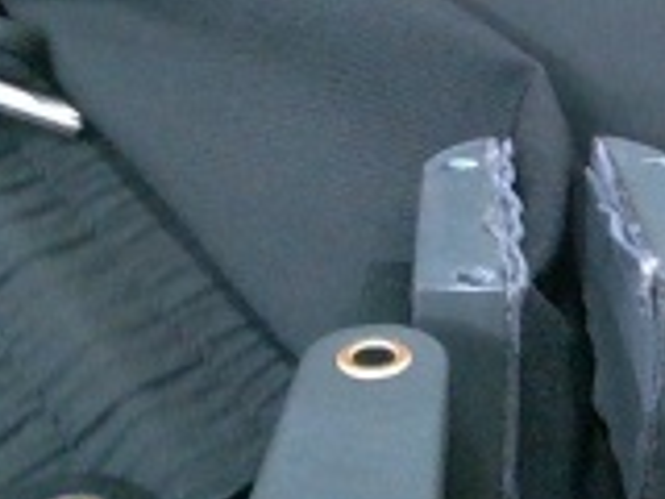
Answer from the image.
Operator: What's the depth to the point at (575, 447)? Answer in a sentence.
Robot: Measured from the camera, the point at (575, 447) is 9.2 cm away.
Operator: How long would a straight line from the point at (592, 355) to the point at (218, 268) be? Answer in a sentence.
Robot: Going straight from the point at (592, 355) to the point at (218, 268) covers 6.6 cm.
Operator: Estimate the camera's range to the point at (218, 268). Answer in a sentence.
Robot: The photo places the point at (218, 268) at a depth of 14.3 cm.
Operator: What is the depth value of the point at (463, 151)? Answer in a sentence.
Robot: From where the picture was taken, the point at (463, 151) is about 10.6 cm away.
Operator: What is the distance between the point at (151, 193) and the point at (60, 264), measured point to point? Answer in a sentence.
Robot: The estimated distance from the point at (60, 264) to the point at (151, 193) is 2.7 cm.
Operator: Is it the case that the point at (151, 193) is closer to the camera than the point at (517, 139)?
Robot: nope
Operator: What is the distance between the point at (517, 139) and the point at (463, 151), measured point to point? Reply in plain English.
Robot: Straight-line distance, the point at (517, 139) to the point at (463, 151): 2.4 cm.
